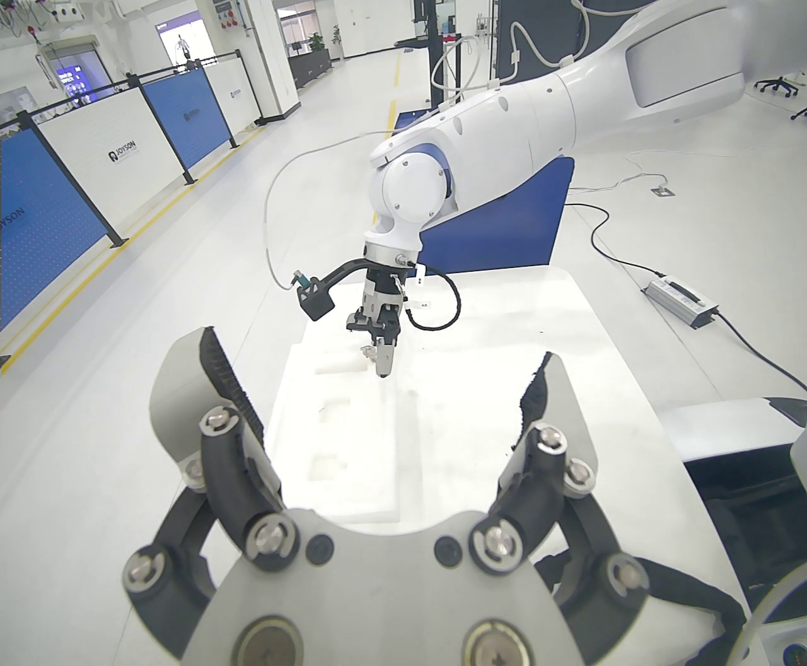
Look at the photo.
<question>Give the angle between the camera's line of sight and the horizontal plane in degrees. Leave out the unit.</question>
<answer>45</answer>
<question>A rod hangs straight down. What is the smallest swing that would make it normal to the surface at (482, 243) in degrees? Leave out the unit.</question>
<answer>87</answer>
